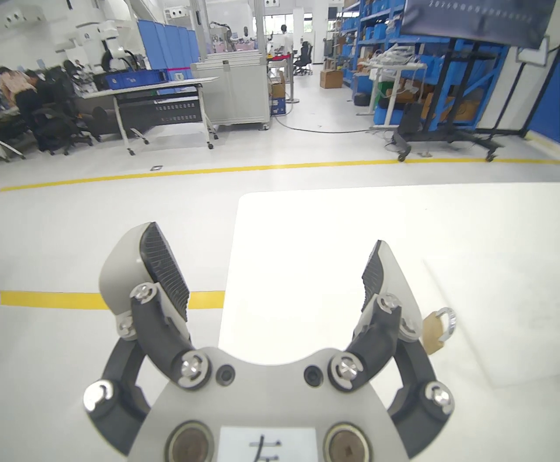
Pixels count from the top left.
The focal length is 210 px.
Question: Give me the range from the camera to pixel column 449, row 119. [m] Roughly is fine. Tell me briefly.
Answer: From the viewpoint of this photo, pixel column 449, row 119 is 2.2 meters away.

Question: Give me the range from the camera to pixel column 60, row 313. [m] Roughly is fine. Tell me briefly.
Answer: From the viewpoint of this photo, pixel column 60, row 313 is 1.1 meters away.

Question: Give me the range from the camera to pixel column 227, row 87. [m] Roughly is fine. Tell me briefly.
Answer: From the viewpoint of this photo, pixel column 227, row 87 is 2.6 meters away.

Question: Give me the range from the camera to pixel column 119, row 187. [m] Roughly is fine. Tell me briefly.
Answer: From the viewpoint of this photo, pixel column 119, row 187 is 2.1 meters away.

